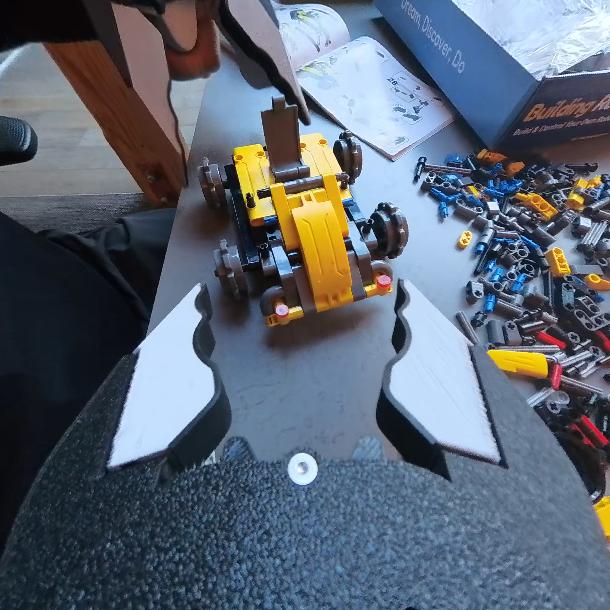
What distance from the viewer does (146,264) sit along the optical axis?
1.031ft

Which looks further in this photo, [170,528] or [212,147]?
[212,147]

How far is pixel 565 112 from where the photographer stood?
0.214 m

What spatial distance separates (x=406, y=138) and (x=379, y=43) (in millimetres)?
194

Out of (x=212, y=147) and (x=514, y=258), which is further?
(x=212, y=147)

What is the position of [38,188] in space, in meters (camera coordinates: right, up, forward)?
(-1.238, 0.540, 1.188)

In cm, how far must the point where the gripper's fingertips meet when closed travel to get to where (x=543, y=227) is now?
21.0

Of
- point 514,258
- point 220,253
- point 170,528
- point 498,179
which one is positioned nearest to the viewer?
point 170,528

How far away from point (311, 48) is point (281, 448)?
0.424 meters

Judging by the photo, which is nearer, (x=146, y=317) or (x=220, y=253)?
(x=220, y=253)

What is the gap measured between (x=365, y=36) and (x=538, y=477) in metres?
0.446

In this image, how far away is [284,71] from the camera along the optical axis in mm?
204

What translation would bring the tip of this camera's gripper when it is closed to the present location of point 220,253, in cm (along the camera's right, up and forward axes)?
(-5.2, 1.8, 0.6)

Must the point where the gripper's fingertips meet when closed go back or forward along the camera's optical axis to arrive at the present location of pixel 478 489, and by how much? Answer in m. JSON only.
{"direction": "back", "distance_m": 0.101}

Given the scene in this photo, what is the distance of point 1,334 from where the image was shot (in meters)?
0.155

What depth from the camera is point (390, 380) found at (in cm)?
7.6

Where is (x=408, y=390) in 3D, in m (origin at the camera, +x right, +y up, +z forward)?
(0.029, -0.024, 0.073)

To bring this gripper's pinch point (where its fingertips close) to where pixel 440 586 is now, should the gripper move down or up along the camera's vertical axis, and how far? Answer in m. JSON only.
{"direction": "down", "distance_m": 0.056}

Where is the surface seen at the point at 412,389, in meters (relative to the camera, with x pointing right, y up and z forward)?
(0.031, -0.024, 0.073)

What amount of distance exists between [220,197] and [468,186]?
20.9cm

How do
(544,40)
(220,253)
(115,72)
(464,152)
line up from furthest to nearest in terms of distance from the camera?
1. (115,72)
2. (544,40)
3. (464,152)
4. (220,253)

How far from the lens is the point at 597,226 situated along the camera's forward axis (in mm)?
205

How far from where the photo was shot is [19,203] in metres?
1.154

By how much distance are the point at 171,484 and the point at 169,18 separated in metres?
0.273

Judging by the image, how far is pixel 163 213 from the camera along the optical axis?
0.360 m

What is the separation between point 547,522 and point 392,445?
32 mm

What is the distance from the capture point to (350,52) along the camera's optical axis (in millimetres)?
298
